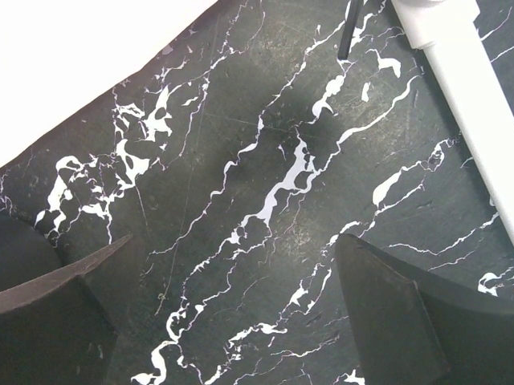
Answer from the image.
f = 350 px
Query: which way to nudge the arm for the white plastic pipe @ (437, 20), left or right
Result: Right
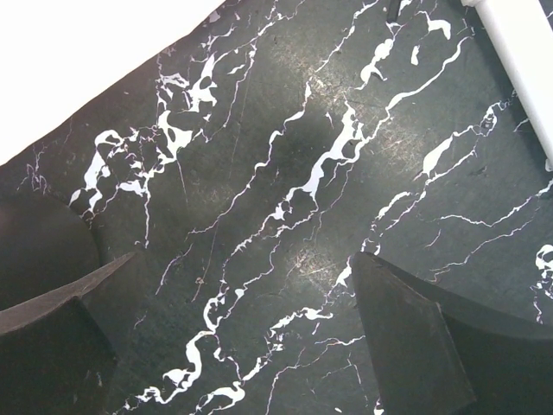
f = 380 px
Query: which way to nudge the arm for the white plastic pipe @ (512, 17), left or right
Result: Right
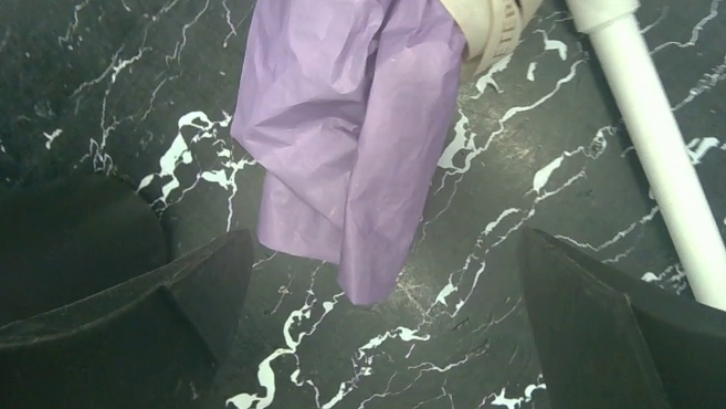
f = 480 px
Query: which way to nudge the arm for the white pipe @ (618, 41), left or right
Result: Right
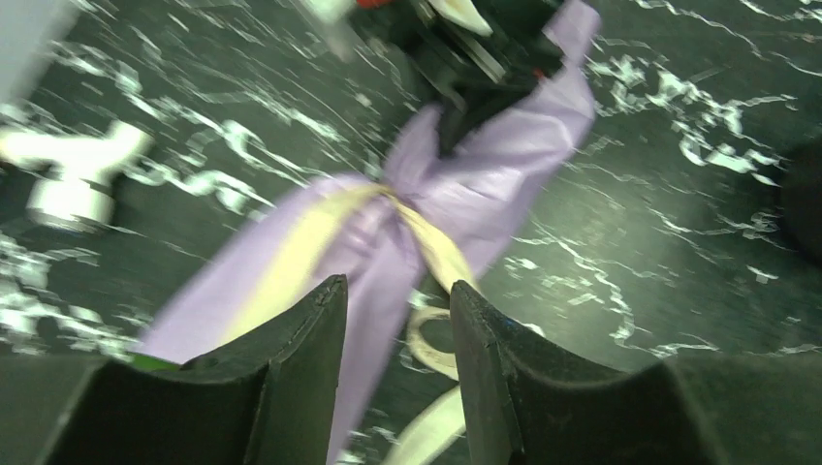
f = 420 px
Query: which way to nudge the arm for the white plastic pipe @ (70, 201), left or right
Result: Left
